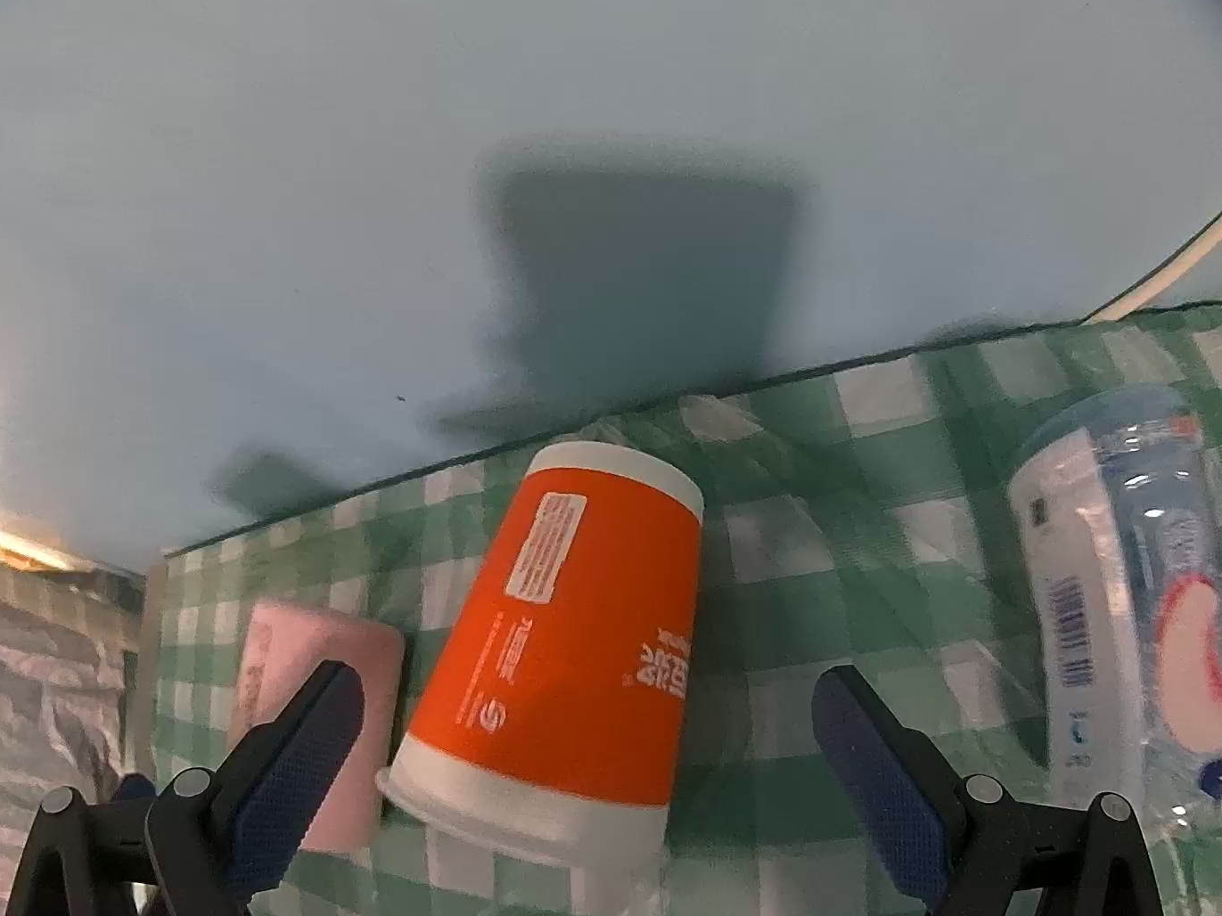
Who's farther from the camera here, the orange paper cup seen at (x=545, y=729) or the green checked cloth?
the green checked cloth

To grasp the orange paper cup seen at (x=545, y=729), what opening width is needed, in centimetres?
5.9 centimeters

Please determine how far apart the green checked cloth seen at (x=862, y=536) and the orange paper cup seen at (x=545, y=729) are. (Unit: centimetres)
10.9 centimeters

